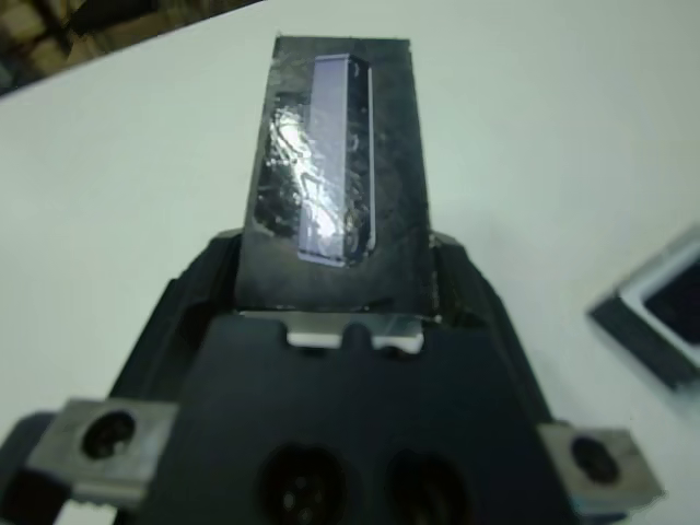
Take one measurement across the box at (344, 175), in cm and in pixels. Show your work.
Actual size ≈ 5.2 cm
Endpoints: (254, 172), (424, 178)
Size in pixels = √((424 − 254)² + (178 − 172)²) = 170 px
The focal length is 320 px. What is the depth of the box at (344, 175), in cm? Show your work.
Depth = focal length × actual size / size in pixels = 320 × 5.2 / 170 = 9.8 cm
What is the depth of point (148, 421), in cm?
5.1
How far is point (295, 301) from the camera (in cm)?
8.4
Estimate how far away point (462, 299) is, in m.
0.080
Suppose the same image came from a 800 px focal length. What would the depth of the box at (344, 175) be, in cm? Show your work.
Depth = focal length × actual size / size in pixels = 800 × 5.2 / 170 = 24.5 cm
